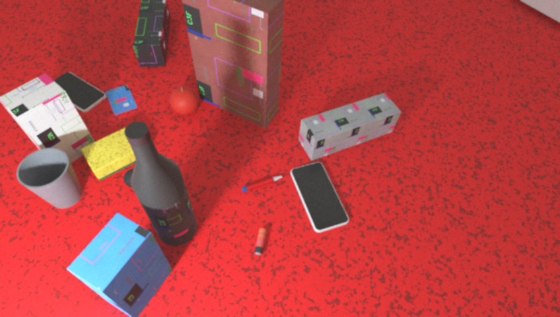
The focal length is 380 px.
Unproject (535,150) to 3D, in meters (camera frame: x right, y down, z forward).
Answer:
(0.601, -0.018, 0.889)

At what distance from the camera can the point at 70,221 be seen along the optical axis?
0.74 meters

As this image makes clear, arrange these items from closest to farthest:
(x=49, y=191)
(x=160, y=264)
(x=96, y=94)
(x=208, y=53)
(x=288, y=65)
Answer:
(x=160, y=264), (x=49, y=191), (x=208, y=53), (x=96, y=94), (x=288, y=65)

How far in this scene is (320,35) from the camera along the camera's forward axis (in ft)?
3.61

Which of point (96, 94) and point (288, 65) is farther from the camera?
point (288, 65)

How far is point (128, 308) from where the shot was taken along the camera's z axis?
0.59 meters

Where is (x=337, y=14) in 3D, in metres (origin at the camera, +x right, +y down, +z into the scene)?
(0.175, -0.443, 1.163)

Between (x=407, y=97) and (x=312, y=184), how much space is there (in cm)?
37.7

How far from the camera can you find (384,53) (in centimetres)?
106.8

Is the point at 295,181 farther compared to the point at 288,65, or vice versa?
the point at 288,65

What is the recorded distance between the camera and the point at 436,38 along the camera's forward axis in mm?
1116

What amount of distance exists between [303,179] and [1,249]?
23.12 inches

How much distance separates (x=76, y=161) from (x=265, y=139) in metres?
0.41

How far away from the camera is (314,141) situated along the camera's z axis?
792 millimetres

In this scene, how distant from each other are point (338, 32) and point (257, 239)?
27.04 inches

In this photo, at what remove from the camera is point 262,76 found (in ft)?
2.50

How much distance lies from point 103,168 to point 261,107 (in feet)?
1.15

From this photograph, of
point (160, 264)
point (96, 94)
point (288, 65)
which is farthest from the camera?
point (288, 65)

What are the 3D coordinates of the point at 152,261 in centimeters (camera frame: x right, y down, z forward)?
(-20.2, 16.3, 60.1)

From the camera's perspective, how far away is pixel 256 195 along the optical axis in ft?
2.58

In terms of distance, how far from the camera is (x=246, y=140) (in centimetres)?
86.9

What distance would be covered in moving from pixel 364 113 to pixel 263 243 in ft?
1.18
